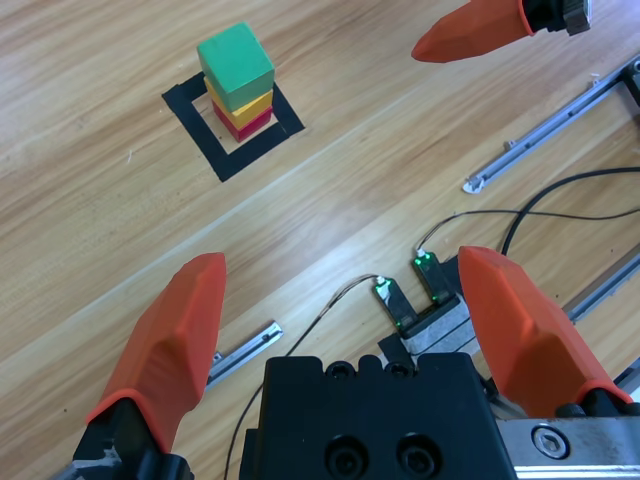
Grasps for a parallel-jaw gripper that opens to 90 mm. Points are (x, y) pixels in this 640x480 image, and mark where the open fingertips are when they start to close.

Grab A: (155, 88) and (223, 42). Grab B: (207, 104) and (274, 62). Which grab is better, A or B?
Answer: B

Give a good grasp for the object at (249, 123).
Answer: [[203, 99], [270, 55]]

